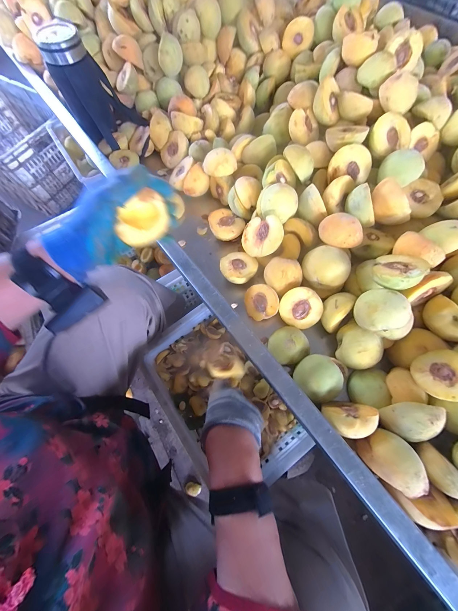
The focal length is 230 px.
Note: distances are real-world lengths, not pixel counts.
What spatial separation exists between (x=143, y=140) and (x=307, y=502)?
786 millimetres

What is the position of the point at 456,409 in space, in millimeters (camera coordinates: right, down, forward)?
(267, 122, 264)

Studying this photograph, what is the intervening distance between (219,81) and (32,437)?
775 mm

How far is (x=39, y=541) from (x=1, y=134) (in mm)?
1597

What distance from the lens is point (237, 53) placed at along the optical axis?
0.56 meters

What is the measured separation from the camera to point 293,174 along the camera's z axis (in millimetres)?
394

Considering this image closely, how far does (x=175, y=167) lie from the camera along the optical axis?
48.0 cm

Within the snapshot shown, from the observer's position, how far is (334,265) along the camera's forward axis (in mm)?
328

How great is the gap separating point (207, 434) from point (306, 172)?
0.42m

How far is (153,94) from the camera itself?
1.853 ft

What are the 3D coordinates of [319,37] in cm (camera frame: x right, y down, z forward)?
(20.9, -62.0, 52.1)

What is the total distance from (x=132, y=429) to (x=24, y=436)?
163 mm

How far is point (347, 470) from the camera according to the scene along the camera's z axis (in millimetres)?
255

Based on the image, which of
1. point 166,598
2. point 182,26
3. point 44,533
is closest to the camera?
point 44,533

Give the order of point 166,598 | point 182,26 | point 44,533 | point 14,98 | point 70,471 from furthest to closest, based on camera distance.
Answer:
point 14,98
point 182,26
point 166,598
point 70,471
point 44,533

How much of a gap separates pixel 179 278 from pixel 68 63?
0.44 meters

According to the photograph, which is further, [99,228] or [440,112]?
[440,112]

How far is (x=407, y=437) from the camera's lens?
27.2cm

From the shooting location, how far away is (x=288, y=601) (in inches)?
7.78

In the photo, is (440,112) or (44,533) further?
(440,112)

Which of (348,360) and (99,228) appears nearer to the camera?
(99,228)

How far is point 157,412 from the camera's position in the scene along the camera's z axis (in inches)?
26.92

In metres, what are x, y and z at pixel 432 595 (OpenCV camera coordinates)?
(0.402, 0.571, 0.445)
